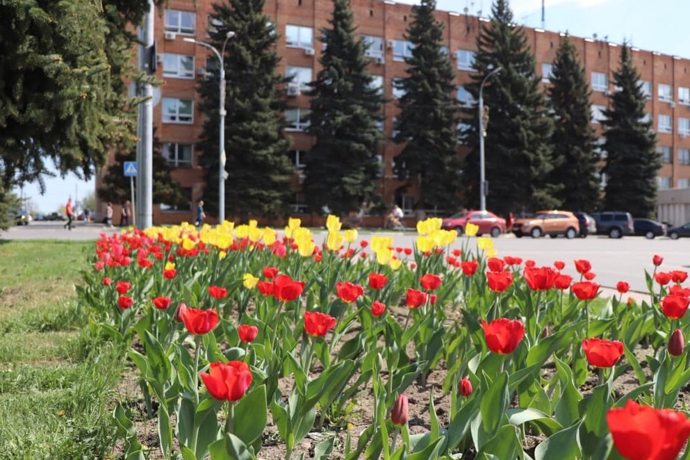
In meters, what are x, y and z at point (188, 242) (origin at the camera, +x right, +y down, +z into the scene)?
(-1.28, 0.10, 5.30)

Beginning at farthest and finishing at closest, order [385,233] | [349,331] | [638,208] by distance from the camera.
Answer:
[638,208] → [385,233] → [349,331]

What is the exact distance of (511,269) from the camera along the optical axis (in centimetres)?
600

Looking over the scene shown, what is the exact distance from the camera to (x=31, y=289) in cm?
764

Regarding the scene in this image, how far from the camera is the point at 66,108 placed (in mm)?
5051

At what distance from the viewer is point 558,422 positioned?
2025 millimetres

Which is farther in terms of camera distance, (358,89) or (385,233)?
(358,89)

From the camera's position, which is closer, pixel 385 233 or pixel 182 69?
pixel 385 233

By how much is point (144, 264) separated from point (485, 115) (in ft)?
115

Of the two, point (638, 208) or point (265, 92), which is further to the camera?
point (638, 208)

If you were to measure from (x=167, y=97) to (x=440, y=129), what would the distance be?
1740cm

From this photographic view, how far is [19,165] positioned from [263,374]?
14.2ft

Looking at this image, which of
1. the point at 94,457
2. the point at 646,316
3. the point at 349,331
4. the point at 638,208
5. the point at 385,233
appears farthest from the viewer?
the point at 638,208

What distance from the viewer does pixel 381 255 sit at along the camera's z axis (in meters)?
5.00

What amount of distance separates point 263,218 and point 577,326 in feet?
119

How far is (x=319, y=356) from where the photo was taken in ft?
10.2

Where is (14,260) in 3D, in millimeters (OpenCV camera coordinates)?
(-6338, 582, 12471)

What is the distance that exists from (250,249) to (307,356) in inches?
169

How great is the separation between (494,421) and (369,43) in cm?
4027

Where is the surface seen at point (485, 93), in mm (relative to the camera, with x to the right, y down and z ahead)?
(9566, -9293, 44104)

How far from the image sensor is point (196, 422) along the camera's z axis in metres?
2.01

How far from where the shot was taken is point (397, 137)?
4274 centimetres

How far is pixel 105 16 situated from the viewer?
242 inches
